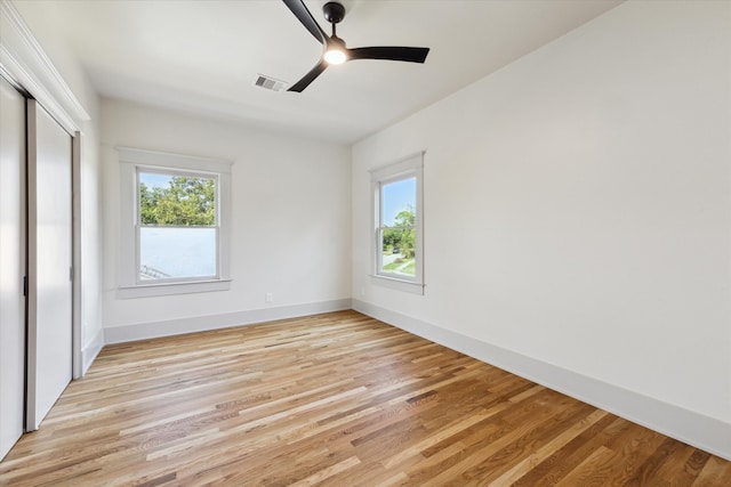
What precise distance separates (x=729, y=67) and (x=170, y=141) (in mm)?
4915

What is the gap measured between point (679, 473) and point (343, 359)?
2.40 m

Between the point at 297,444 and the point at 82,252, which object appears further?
the point at 82,252

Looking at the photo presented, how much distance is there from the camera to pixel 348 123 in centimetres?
427

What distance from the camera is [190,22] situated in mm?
2283

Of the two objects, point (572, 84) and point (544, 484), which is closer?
point (544, 484)

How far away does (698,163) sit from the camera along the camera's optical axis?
73.3 inches

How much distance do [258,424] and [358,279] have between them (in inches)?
126

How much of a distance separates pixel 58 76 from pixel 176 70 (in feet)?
3.22

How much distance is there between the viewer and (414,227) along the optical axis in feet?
13.5

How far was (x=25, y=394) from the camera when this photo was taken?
196 centimetres

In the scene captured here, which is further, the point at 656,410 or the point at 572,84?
the point at 572,84

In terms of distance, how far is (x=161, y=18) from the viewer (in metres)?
2.25

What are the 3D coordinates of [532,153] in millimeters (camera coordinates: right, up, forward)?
(1433, 773, 2719)

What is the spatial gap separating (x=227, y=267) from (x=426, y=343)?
2763 mm

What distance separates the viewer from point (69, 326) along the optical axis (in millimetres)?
2623

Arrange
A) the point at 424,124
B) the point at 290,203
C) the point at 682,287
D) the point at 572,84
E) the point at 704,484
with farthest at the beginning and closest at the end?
1. the point at 290,203
2. the point at 424,124
3. the point at 572,84
4. the point at 682,287
5. the point at 704,484

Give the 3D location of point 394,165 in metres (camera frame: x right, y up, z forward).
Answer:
(0.39, 1.05, 4.30)

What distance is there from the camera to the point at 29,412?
1979mm

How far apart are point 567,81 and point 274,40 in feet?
7.57

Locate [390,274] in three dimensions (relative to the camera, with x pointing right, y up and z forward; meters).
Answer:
(0.36, -0.45, 4.62)

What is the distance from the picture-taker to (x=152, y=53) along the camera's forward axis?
2.65 meters

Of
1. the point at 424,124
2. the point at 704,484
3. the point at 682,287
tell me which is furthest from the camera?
the point at 424,124
